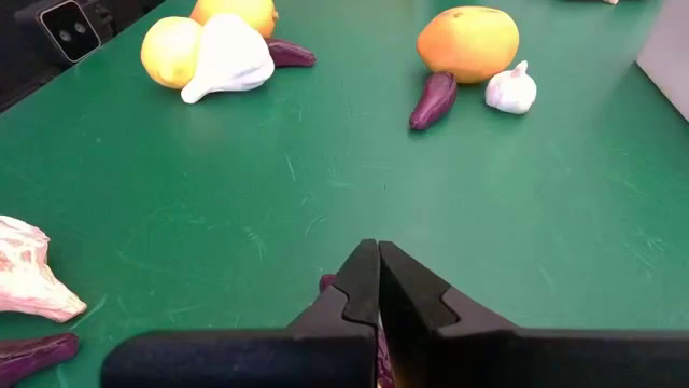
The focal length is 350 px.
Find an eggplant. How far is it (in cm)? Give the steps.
Pixel: (438, 95)
Opposite edges: (421, 96), (449, 108)
Span in the image = √((449 - 421)² + (108 - 96)²) = 30 px
Actual span ≈ 2.2 cm
Distance = focal length · actual span / span in the image = 350 · 2.2 / 30 = 25.7 cm
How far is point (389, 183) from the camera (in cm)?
21.6
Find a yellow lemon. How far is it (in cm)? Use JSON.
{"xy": [173, 36], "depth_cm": 25.8}
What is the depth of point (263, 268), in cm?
17.6
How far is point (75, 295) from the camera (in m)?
0.163
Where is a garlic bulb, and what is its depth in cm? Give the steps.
Pixel: (510, 91)
Opposite edges: (501, 72), (522, 113)
Span in the image = √((522 - 501)² + (113 - 72)²) = 46 px
Actual span ≈ 3.4 cm
Distance = focal length · actual span / span in the image = 350 · 3.4 / 46 = 25.9 cm
